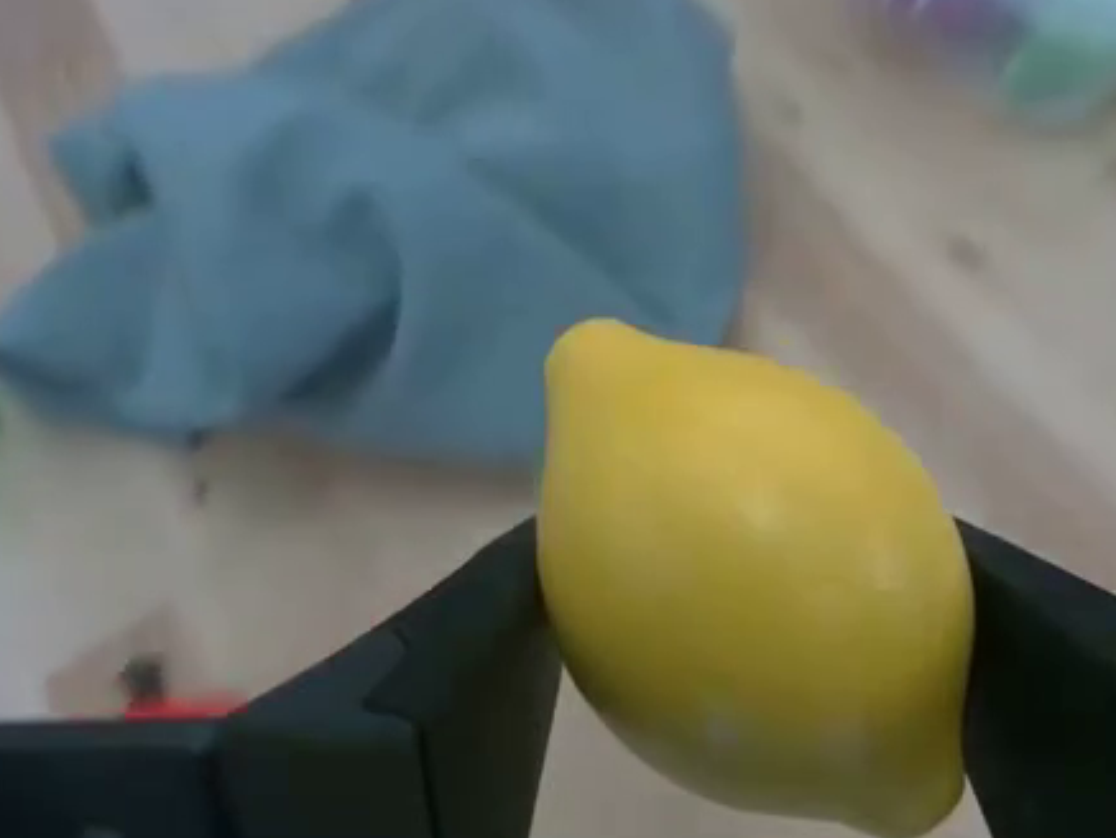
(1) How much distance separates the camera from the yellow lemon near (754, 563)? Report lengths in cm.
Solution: ~7 cm
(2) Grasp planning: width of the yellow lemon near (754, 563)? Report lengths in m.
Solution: ~0.04 m
